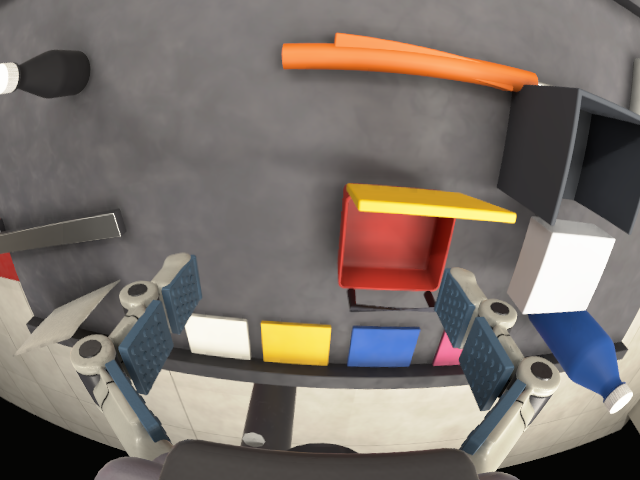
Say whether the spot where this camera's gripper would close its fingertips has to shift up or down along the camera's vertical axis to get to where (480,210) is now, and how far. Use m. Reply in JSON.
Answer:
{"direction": "up", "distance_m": 0.039}

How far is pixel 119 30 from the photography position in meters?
0.282

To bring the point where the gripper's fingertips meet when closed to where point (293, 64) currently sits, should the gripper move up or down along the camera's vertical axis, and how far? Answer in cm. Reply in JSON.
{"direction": "up", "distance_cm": 19.2}

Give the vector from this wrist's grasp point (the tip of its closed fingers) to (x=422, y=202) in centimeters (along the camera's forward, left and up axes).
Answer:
(7.8, -7.1, 4.4)

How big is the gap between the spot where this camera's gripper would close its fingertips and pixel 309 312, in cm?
31.6

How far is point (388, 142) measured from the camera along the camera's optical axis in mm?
343

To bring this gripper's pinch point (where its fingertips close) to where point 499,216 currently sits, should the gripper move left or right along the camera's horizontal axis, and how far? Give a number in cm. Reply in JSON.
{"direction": "right", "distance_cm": 12.9}

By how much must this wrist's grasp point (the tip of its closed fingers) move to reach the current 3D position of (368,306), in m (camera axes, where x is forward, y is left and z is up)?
(0.194, -0.050, -0.050)

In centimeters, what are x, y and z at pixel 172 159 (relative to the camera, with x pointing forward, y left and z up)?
(35.4, 17.5, 9.6)

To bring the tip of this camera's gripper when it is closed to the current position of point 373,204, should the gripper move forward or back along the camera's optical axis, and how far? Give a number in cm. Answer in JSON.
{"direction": "forward", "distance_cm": 7.0}

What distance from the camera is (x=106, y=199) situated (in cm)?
37.6

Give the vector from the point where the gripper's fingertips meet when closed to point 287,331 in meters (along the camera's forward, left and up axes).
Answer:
(0.311, 0.046, -0.111)

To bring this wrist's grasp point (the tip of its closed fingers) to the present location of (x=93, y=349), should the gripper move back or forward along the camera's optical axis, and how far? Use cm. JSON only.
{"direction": "back", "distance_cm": 6.4}

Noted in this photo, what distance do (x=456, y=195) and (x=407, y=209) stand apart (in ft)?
0.340

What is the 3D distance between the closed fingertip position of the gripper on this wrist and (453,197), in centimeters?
18.0

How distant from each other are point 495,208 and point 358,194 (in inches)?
4.16

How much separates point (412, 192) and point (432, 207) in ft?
0.223

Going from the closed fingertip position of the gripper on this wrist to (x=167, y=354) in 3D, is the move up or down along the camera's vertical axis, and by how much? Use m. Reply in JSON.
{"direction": "down", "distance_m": 0.023}

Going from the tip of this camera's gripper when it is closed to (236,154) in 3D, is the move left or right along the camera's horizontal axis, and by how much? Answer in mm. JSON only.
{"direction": "left", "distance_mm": 94}

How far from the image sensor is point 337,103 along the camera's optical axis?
0.326 metres
